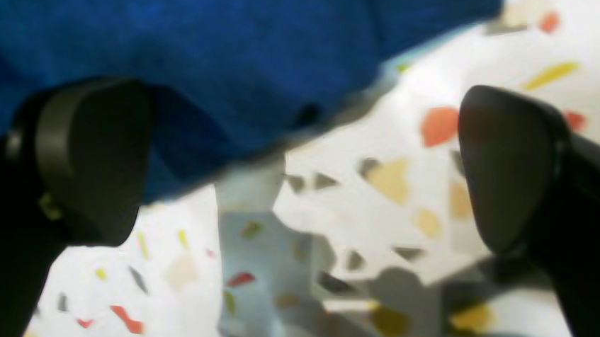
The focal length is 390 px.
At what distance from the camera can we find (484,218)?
79 mm

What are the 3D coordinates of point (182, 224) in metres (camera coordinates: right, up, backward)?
(-0.048, -0.023, -0.162)

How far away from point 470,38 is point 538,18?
0.019m

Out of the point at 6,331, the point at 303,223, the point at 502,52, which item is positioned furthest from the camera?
the point at 303,223

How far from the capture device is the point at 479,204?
8.1 cm

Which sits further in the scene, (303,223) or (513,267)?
(303,223)

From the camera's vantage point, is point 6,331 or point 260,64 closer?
point 6,331

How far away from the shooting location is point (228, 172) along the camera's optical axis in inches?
5.97

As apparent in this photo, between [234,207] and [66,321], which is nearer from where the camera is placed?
[234,207]

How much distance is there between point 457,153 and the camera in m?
0.120

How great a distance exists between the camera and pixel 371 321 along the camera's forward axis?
0.135 metres

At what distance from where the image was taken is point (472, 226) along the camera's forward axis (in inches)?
4.73

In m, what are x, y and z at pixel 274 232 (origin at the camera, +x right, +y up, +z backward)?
(-0.009, -0.024, -0.146)

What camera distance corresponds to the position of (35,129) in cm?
6.3

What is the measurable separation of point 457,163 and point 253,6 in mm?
83

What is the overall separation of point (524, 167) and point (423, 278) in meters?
0.070

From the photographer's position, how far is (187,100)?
0.136 metres

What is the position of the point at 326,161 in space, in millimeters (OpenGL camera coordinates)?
(9, 3, -136)

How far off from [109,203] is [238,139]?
0.067m

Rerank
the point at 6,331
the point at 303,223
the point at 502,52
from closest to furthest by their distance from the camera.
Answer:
the point at 6,331 < the point at 502,52 < the point at 303,223

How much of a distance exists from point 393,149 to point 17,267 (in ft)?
0.334

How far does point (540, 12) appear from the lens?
0.354ft
